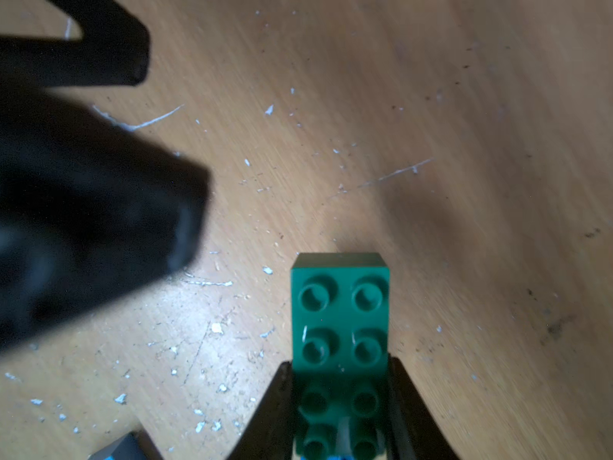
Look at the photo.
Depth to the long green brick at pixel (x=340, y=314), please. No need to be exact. 8 cm.
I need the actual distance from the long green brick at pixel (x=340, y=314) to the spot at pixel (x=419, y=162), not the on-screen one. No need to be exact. 15 cm.
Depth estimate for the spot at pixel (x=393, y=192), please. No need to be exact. 19 cm.
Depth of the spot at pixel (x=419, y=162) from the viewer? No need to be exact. 19 cm.
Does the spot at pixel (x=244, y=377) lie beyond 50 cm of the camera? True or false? False.
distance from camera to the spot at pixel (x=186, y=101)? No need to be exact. 19 cm.
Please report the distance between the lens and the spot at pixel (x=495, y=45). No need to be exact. 18 cm.
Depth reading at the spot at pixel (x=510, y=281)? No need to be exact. 19 cm.
